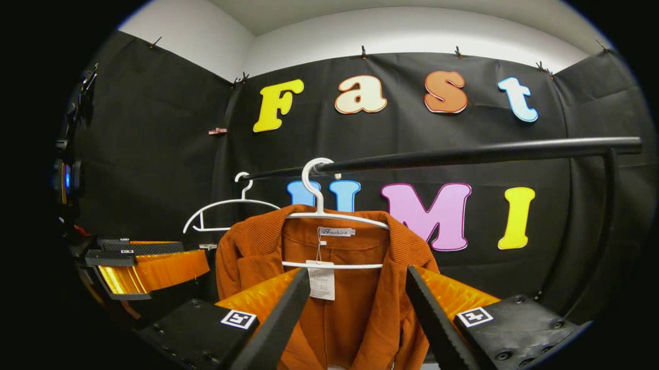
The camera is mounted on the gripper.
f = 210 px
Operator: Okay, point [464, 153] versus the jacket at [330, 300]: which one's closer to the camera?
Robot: point [464, 153]
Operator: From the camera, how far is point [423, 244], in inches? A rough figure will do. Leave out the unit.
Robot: 11
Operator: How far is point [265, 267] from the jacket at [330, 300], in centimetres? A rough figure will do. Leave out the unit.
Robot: 14
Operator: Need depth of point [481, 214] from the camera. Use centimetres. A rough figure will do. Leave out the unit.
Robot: 59
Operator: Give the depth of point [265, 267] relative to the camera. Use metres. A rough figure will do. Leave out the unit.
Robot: 0.26
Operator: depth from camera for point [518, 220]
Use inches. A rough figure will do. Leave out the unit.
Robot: 21
